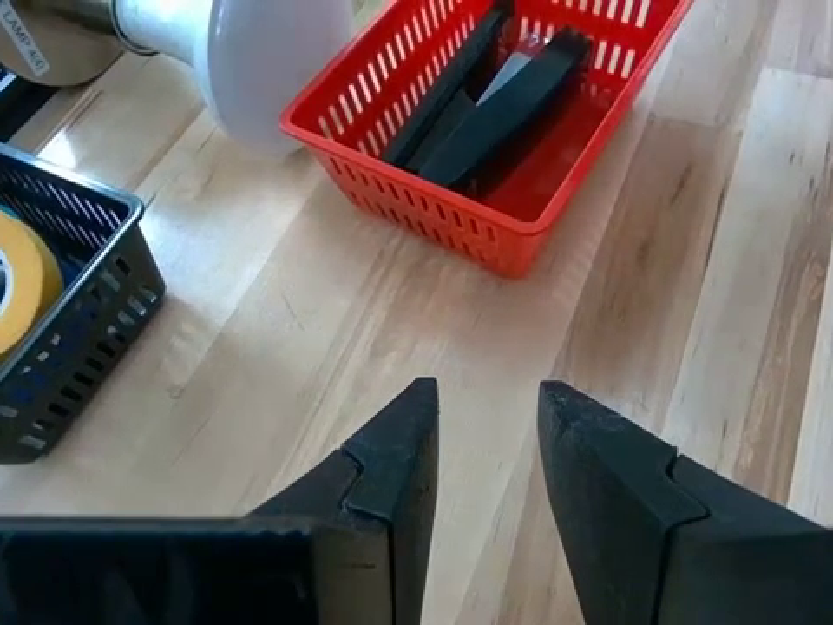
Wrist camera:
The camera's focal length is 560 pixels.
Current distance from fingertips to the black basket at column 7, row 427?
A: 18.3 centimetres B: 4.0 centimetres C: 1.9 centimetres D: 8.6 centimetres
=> A
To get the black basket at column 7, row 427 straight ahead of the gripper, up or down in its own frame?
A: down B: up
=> A
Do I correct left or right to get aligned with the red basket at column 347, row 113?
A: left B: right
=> A
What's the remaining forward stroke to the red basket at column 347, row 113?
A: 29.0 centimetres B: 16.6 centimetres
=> B
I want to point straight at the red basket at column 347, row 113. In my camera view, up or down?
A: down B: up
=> B
